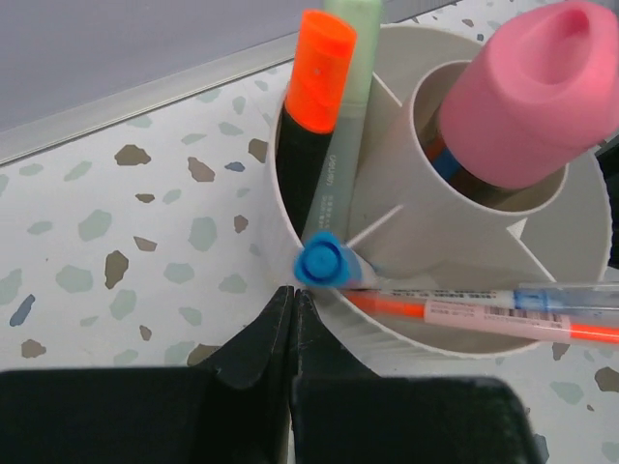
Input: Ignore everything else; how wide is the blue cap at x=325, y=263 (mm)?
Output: 18 mm
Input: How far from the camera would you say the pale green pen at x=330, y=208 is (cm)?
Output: 15.2 cm
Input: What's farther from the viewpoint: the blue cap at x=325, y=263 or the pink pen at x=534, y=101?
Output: The blue cap
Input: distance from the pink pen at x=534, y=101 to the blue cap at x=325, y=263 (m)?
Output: 0.076 m
